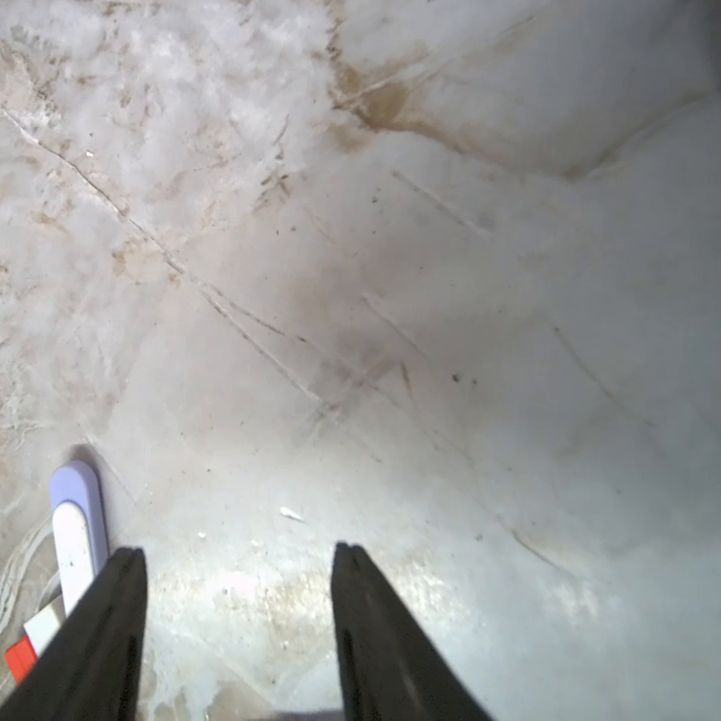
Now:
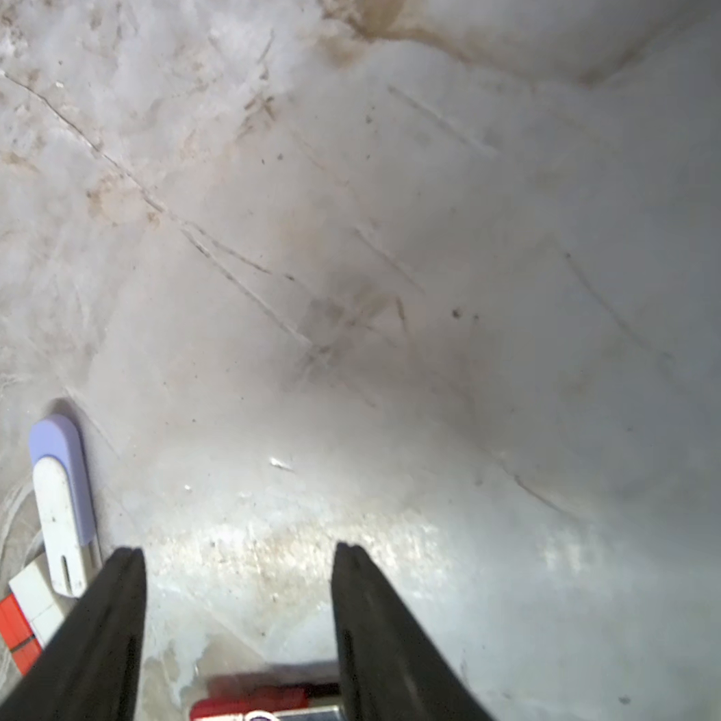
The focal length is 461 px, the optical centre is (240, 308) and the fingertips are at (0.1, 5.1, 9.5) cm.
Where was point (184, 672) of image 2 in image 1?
[194, 719]
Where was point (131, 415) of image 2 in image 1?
[148, 463]
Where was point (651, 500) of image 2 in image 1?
[641, 558]
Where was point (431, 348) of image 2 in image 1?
[432, 409]
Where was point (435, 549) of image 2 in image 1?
[439, 601]
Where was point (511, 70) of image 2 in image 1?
[501, 162]
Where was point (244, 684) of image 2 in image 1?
out of view
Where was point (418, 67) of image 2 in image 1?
[419, 156]
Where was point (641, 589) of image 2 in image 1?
[634, 643]
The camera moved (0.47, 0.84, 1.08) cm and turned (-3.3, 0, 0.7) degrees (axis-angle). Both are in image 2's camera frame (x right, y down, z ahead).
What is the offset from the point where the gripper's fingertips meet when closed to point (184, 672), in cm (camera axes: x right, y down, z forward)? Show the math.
Match in image 1: (194, 719)
Lens distortion: small
With the camera's turn undone = (194, 719) rotated by (3.3, 0, -0.7) degrees = (201, 674)
Parallax in x = 201 - 184 = 17 px
Pixels from centre = 201 - 240 = -39 px
Depth = (focal length * move right - pixels from centre * move ahead) / parallax = (461 * 0.47 - (-39) * 1.08) / 17 = (216.67 - (-42.12)) / 17 = 258.79 / 17 = 15.2 cm
Right of the camera ≈ -1.9 cm
Down from the camera ≈ 11.2 cm
Offset = (right, down, depth) - fingertips = (-1.9, 11.2, 15.2) - (0.1, 5.1, 9.5) = (-2.0, 6.1, 5.7) cm
Is that point where the fingertips would close? no
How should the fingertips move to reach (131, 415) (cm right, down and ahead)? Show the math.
Match in image 1: (148, 463)
Lens distortion: small
With the camera's turn undone = (148, 463) rotated by (3.3, 0, -0.7) degrees = (151, 435)
Parallax in x = 151 - 131 = 20 px
Pixels from centre = 151 - 240 = -89 px
Depth = (focal length * move right - pixels from centre * move ahead) / parallax = (461 * 0.47 - (-89) * 1.08) / 20 = (216.67 - (-96.12)) / 20 = 312.79 / 20 = 15.6 cm
Right of the camera ≈ -3.7 cm
Down from the camera ≈ 3.4 cm
Offset = (right, down, depth) - fingertips = (-3.7, 3.4, 15.6) - (0.1, 5.1, 9.5) = (-3.8, -1.7, 6.1) cm
Is that point where the fingertips would close? no
